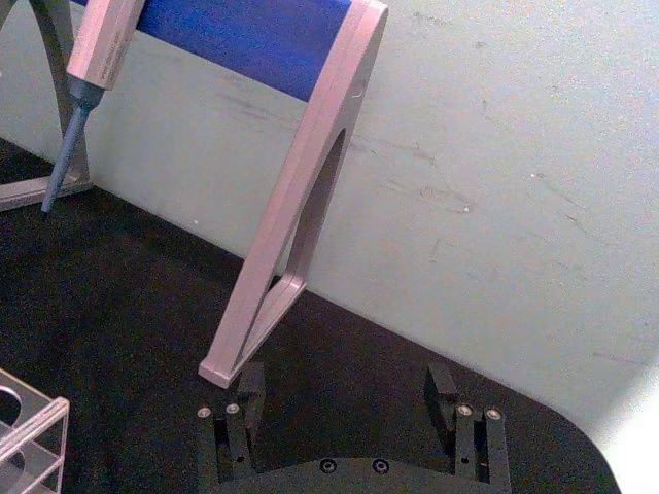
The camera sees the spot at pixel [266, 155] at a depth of 424 mm.
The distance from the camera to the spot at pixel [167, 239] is 444 mm.
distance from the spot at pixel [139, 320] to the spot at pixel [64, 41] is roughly 267 mm
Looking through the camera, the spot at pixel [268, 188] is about 437 mm away.
